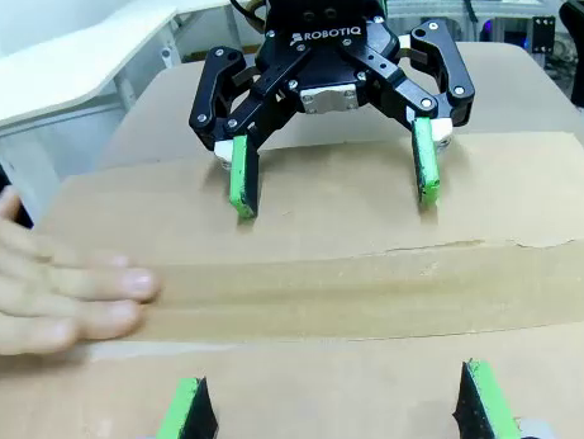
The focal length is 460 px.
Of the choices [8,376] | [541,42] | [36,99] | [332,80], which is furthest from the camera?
[541,42]

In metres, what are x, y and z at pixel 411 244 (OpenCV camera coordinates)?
(0.050, 0.010, 0.188)

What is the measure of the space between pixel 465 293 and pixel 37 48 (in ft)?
4.82

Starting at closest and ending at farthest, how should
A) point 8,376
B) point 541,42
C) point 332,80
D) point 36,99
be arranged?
point 8,376 < point 332,80 < point 36,99 < point 541,42

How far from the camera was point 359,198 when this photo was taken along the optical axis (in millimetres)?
215

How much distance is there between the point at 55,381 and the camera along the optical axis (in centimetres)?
16.0

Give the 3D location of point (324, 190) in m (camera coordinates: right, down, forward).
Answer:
(0.016, -0.014, 0.223)

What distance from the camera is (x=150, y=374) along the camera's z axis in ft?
0.52

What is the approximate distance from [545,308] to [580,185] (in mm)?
86

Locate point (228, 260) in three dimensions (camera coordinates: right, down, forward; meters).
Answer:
(-0.028, 0.018, 0.198)

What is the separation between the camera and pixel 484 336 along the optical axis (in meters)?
0.15

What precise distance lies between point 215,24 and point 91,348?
8.952ft

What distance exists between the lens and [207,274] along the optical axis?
193 mm

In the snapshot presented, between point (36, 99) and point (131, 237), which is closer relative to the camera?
point (131, 237)

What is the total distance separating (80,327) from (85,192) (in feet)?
0.39

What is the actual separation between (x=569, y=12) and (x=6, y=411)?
2169mm

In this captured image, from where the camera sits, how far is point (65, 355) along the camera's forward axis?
170mm

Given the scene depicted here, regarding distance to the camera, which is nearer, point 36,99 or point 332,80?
point 332,80

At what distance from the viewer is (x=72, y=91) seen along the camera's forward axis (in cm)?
76.6

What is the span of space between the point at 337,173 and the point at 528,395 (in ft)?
0.47

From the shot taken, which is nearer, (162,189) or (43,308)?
(43,308)

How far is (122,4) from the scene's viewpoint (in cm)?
225.6

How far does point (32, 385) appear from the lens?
0.16 meters
